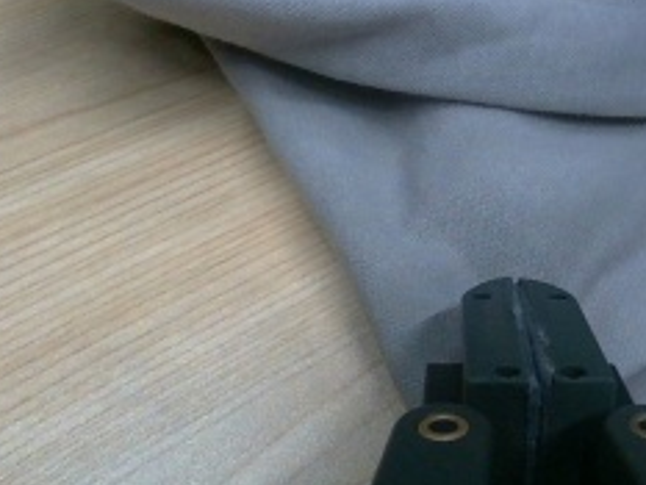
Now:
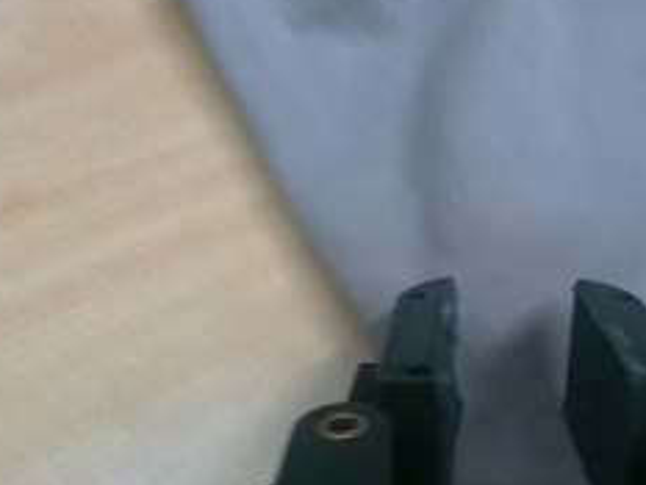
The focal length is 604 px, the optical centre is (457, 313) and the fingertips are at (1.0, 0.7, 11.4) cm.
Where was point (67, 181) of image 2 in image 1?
[29, 121]
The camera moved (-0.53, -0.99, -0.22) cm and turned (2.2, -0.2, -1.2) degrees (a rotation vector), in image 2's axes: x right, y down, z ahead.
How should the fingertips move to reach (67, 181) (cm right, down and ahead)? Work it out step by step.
Match in image 1: (29, 121)
Lens distortion: small
With the camera's turn undone = (29, 121) rotated by (-2.2, 0.2, 1.2) degrees = (41, 138)
Shift in y = 138 − 181 = -43 px
Pixels from centre = 138 − 313 = -175 px
Depth = (focal length × move down − pixels from centre × move ahead) ÷ shift = (604 × (-0.99) − (-175) × (-0.22)) ÷ (-43) = (-597.96 − 38.5) ÷ (-43) = -636.46 ÷ (-43) = 14.8 cm
Right of the camera ≈ -9.7 cm
Down from the camera ≈ -3.3 cm
From the fingertips = (right, down, depth) − fingertips = (-9.7, -3.3, 14.8) − (1.0, 0.7, 11.4) = (-10.7, -4.0, 3.4) cm
Would the fingertips close on that exact spot? no
